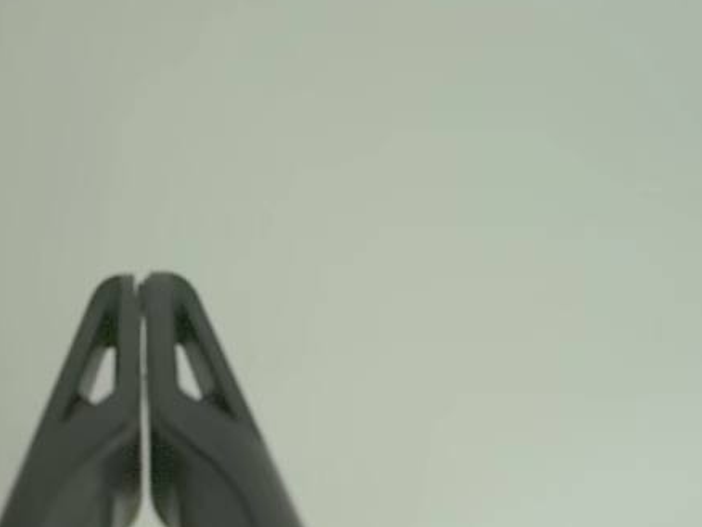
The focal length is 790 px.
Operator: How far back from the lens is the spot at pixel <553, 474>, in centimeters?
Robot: 98 cm
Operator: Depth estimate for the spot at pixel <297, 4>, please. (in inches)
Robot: 24 in
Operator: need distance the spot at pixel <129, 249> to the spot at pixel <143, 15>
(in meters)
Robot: 0.22 m
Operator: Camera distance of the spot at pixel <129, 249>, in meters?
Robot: 0.69 m
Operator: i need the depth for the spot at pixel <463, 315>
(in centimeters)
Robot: 82 cm
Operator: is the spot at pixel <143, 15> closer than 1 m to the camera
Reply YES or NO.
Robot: YES
